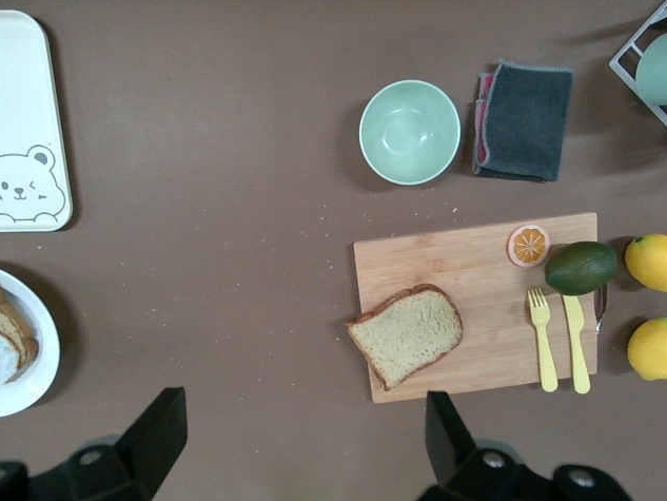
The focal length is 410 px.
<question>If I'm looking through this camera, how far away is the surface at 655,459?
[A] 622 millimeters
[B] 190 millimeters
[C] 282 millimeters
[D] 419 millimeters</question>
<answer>[A]</answer>
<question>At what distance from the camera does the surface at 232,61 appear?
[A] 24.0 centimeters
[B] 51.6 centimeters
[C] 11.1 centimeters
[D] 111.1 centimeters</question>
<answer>[B]</answer>
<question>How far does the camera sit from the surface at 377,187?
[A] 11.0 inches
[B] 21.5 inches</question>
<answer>[B]</answer>
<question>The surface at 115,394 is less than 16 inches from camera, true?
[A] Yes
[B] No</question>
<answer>[B]</answer>
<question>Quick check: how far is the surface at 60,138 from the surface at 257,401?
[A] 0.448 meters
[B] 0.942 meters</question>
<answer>[A]</answer>
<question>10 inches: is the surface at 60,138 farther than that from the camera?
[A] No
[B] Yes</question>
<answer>[B]</answer>
